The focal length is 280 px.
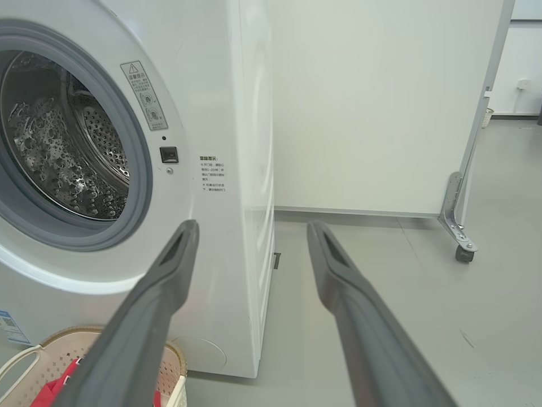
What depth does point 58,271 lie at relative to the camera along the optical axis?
0.426 m

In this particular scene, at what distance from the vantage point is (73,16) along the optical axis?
0.920ft

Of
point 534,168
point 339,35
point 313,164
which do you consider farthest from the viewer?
point 534,168

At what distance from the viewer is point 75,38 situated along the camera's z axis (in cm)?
29.0

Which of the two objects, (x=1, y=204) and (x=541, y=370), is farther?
(x=541, y=370)

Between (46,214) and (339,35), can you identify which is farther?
(339,35)

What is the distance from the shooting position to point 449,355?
0.579 metres

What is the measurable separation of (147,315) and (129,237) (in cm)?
37.9

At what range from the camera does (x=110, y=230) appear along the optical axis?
388mm

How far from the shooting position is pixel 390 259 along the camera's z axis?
891 millimetres

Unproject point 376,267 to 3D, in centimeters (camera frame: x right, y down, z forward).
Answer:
(31.8, 19.5, 85.4)

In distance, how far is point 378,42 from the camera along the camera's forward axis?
788 millimetres

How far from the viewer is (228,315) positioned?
423 millimetres

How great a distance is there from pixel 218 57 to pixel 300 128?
0.652 metres

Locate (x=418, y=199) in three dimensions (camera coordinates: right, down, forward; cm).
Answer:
(48.9, -1.1, 97.4)

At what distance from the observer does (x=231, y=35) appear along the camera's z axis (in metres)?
0.272

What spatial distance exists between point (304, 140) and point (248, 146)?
60.2 centimetres

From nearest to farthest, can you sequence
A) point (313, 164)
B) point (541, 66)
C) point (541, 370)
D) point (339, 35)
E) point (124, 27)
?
point (124, 27), point (541, 370), point (339, 35), point (313, 164), point (541, 66)

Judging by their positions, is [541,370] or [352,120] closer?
[541,370]

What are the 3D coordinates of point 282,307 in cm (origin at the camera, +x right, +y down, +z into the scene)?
(2.9, 26.9, 70.3)

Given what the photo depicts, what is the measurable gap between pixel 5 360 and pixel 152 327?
0.796 metres

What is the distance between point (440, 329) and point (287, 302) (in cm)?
35.6

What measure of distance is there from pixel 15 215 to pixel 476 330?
952mm
